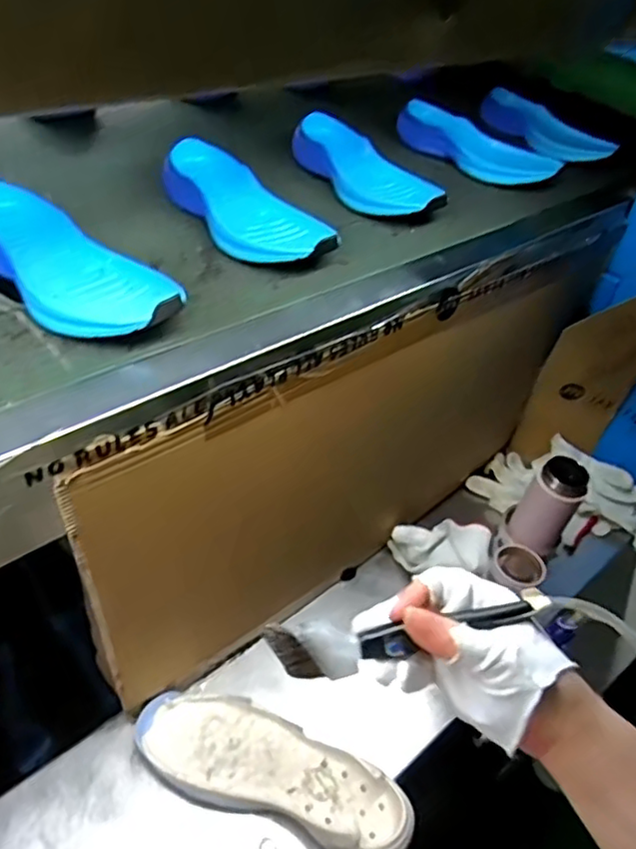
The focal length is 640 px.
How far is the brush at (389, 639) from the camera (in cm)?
36.3
